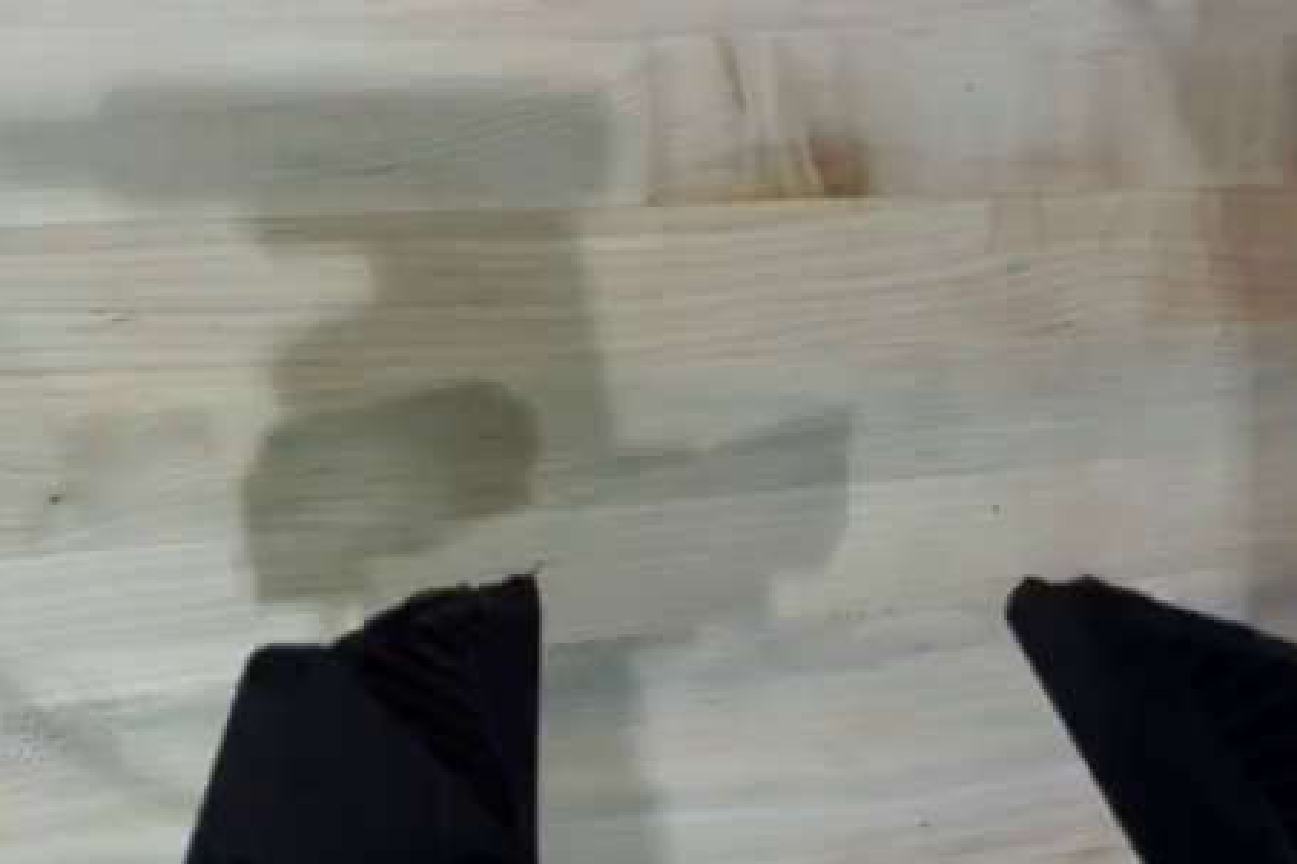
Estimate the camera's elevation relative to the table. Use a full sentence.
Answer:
The camera is 314 mm above the table.
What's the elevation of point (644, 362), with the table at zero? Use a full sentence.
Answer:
Measured up from the table, point (644, 362) is at 0 mm.
